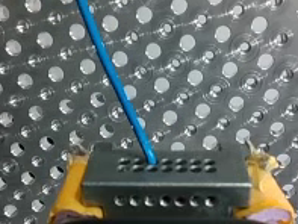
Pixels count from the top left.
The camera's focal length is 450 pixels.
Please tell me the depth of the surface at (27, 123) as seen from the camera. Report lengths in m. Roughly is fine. 0.29 m.
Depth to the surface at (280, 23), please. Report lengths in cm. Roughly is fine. 25 cm.
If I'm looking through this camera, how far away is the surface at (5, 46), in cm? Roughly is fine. 28 cm.
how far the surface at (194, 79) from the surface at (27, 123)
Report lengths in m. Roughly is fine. 0.11 m.
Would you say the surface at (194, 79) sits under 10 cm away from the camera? No.
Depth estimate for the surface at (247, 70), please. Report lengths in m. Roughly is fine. 0.26 m.
